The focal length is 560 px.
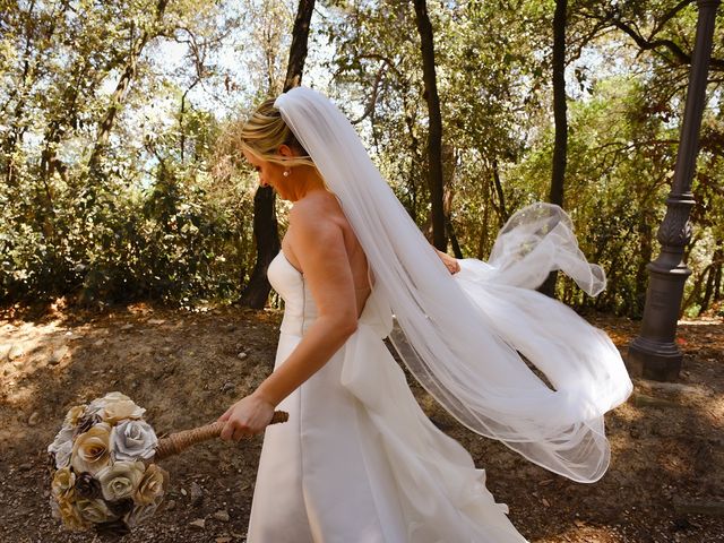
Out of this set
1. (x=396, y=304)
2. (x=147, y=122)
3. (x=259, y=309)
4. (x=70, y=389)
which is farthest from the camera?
(x=147, y=122)

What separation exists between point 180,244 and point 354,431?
189 inches

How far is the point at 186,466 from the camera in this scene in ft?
12.2

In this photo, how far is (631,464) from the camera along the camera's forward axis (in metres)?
3.68

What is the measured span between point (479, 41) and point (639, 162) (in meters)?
3.26

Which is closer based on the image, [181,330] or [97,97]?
[181,330]

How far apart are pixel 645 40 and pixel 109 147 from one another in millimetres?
7543

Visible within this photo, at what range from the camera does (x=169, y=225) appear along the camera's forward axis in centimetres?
596

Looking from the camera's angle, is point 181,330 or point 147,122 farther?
point 147,122

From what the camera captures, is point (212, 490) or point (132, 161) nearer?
point (212, 490)

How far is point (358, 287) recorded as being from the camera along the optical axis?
188cm

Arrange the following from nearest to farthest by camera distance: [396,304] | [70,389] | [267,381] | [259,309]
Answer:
[267,381]
[396,304]
[70,389]
[259,309]

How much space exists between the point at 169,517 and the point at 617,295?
7510 millimetres

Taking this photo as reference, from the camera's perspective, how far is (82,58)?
6.99m

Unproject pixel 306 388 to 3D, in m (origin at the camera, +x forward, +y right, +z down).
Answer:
(1.82, -0.18, 0.38)

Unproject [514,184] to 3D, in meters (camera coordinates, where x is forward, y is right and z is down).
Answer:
(10.81, 2.93, -1.67)

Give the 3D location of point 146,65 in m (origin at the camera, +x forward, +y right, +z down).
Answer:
(9.92, -3.81, -3.65)

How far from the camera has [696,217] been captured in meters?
7.44

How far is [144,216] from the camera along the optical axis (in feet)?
19.3

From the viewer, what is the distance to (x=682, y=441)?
3807 mm

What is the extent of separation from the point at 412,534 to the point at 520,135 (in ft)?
29.6

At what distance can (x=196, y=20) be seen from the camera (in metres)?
11.7

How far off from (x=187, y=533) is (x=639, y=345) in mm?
3764
